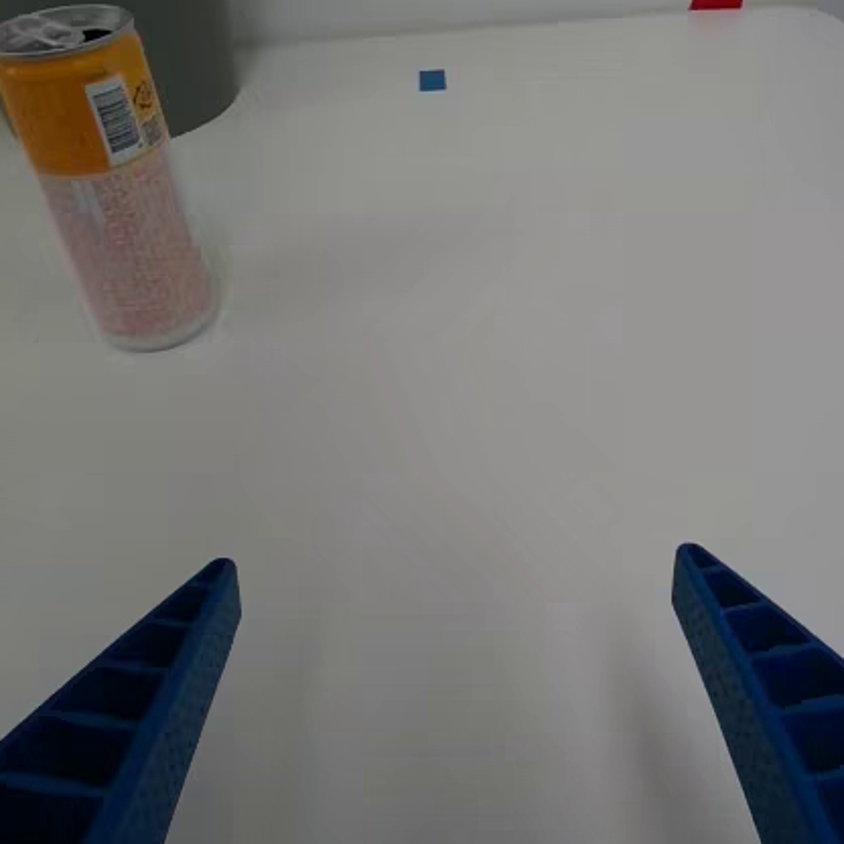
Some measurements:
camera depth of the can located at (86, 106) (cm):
27.6
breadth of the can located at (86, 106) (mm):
48
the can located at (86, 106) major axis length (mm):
140
